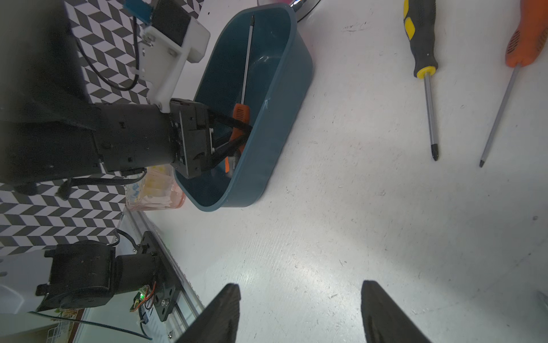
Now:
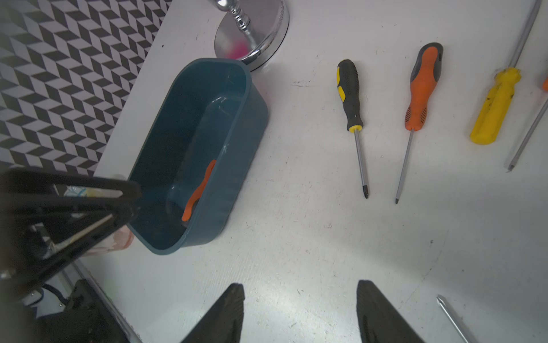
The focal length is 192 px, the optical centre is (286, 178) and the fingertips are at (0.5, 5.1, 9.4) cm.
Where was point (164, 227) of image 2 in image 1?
[209, 188]
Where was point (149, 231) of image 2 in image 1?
[197, 190]
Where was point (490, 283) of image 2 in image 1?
out of view
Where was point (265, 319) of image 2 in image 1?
[304, 286]
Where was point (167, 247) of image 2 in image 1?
[209, 205]
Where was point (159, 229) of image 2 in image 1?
[205, 189]
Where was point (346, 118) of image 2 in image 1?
[413, 60]
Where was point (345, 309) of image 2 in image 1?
[397, 288]
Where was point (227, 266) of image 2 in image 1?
[266, 230]
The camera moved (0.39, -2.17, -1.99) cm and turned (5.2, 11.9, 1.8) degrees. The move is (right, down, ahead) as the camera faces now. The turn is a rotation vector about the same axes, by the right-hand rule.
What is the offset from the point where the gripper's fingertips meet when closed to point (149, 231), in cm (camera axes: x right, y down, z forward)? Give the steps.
Match in image 1: (197, 190)
Lens distortion: small, but non-square pixels can throw off triangulation
Estimated depth: about 24.7 cm
Right of the camera: about -17.9 cm
Down from the camera: about 6.3 cm
Offset = (right, down, depth) - fingertips = (-17.9, 6.3, 24.7) - (0.5, 5.1, 9.4) = (-18.4, 1.2, 15.3) cm
Between the fingers? no
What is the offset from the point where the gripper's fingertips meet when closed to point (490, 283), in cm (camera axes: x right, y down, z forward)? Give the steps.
Match in image 1: out of view, so can't triangulate
Estimated depth: about 15.2 cm
Right of the camera: about 16.3 cm
Down from the camera: about 7.8 cm
Offset = (right, down, depth) - fingertips = (16.3, 7.8, 15.2) - (0.5, 5.1, 9.4) = (15.8, 2.7, 5.8) cm
Between the fingers? no
